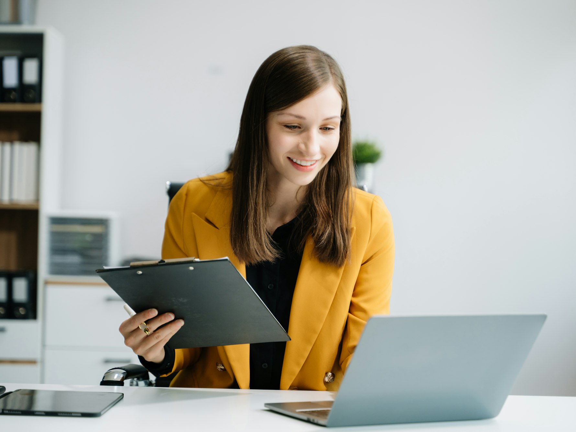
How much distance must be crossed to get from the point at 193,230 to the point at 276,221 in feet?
0.72

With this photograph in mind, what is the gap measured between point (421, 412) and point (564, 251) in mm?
2458

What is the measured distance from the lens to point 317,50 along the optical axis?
1.27 metres

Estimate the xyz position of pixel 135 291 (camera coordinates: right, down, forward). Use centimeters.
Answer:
(-27, 13, 90)

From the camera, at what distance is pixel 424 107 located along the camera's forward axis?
293cm

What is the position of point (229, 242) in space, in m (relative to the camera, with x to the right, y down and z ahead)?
(-0.14, 0.06, 1.27)

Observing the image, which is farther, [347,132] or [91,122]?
[91,122]

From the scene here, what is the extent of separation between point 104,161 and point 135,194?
26 cm

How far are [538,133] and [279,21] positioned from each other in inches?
61.6

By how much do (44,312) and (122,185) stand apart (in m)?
0.80

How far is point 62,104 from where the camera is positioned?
2.92m

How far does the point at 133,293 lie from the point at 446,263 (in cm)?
232

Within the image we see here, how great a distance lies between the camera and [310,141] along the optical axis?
1166mm

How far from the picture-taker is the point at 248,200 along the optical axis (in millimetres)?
1287

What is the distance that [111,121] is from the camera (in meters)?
2.93

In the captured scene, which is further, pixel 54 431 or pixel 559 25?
pixel 559 25

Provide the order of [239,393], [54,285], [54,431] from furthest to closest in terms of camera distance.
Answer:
[54,285] → [239,393] → [54,431]

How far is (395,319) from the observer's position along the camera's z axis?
0.70 metres

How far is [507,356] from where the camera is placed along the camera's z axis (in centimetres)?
80

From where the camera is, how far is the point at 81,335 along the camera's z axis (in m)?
2.52

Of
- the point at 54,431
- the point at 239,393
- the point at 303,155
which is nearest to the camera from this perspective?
the point at 54,431

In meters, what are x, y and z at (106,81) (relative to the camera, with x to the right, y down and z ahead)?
(-1.03, -0.76, 2.93)

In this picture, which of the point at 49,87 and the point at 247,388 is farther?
the point at 49,87
